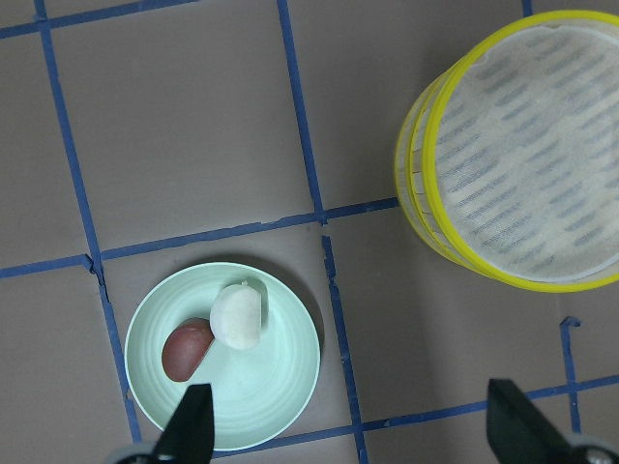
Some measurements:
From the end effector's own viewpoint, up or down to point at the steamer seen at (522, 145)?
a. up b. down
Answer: a.
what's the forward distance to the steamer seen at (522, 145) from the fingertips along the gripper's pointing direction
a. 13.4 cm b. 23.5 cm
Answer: b.
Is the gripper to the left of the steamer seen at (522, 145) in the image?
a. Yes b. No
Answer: a.
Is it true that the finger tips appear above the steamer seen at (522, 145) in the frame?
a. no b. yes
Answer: a.
